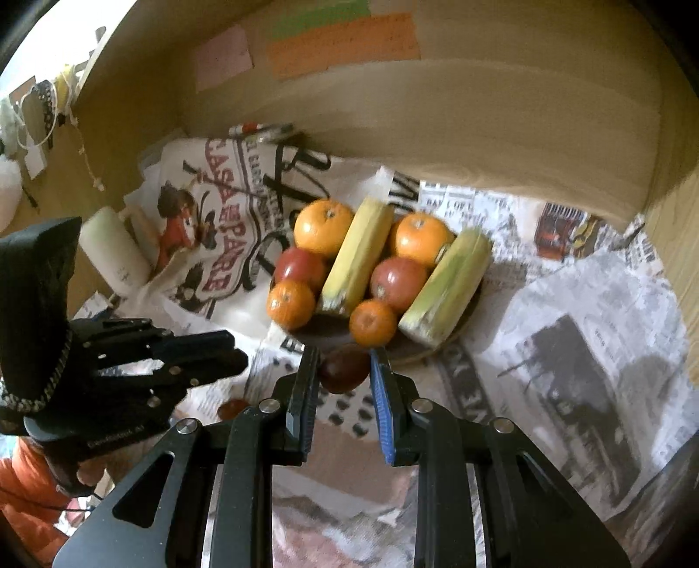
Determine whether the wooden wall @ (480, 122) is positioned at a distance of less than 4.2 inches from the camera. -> No
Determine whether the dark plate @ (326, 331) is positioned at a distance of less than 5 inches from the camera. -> No
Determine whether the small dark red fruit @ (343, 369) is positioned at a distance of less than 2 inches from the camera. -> No
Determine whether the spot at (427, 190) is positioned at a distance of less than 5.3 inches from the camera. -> No
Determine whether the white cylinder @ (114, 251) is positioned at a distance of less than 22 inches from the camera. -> Yes
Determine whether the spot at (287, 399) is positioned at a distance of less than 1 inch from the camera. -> No
